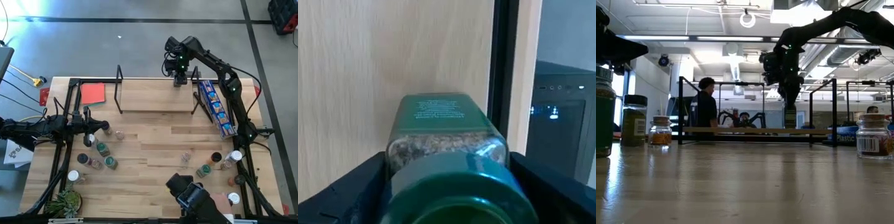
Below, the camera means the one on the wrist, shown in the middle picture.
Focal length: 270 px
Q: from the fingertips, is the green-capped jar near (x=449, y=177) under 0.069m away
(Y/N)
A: Y
